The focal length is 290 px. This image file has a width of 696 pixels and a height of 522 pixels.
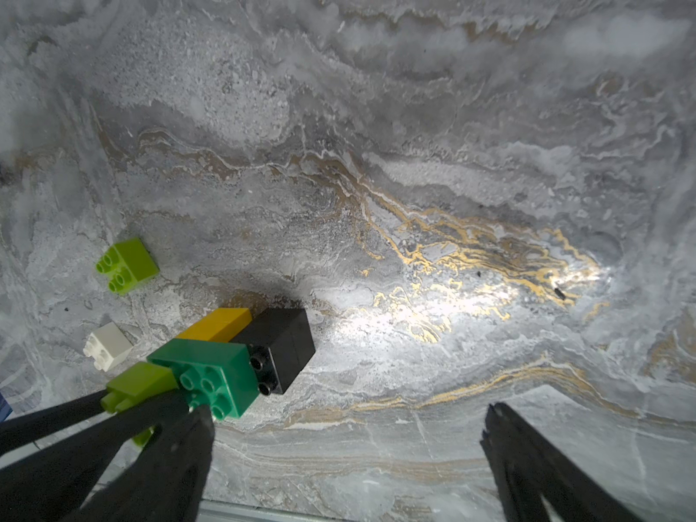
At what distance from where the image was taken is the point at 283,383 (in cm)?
17.0

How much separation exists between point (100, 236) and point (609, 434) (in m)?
0.376

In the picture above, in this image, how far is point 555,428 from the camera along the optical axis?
0.152 m

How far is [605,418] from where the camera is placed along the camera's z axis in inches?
5.51

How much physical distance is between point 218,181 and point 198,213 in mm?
31

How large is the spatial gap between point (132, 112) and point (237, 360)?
0.550 ft

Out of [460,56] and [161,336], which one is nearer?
[460,56]

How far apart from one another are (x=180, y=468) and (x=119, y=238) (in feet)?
0.765

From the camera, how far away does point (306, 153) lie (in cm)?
15.5

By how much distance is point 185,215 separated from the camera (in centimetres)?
20.7

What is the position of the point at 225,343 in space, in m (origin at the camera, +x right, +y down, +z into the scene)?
(-0.078, 0.049, 0.189)

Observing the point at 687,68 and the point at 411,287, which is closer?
the point at 687,68

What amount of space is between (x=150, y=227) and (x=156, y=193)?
0.030 m

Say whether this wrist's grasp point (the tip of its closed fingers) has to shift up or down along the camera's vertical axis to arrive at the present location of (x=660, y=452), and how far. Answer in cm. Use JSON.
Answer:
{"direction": "down", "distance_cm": 3.5}

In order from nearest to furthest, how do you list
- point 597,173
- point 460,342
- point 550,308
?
point 597,173 → point 550,308 → point 460,342

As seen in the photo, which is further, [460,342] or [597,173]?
[460,342]

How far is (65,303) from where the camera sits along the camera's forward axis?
32.3 cm

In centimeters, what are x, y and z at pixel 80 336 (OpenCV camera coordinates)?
(-30.0, 7.9, 33.5)

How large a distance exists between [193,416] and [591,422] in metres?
0.178

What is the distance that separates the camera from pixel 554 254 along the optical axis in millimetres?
125

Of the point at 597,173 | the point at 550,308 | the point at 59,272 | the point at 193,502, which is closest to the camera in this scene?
the point at 193,502

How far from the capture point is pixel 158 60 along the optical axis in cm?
17.2

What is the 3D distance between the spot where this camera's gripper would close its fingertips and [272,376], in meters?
0.086

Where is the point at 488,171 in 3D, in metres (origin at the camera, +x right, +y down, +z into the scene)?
(0.061, -0.036, 0.124)

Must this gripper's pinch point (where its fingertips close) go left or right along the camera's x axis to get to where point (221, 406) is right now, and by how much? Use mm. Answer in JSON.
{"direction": "left", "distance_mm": 70}

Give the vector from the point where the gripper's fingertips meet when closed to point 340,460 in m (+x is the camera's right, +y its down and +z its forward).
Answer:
(-0.008, 0.096, 0.135)

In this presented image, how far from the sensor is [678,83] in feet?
0.308
